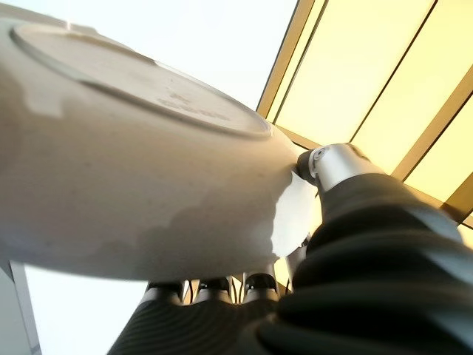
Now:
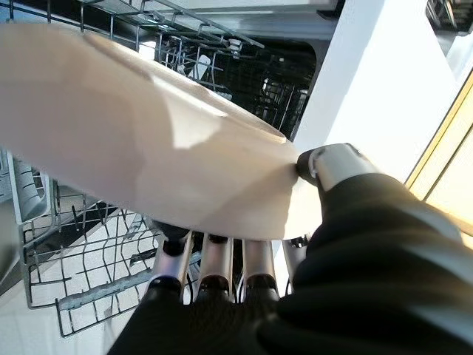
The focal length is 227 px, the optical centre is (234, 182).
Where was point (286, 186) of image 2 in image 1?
moved
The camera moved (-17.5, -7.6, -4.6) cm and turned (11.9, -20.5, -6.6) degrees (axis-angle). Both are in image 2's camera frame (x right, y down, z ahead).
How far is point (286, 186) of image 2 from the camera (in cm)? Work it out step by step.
In image 1: it moved, so can't triangulate
Depth by eye ≈ 9.8 cm
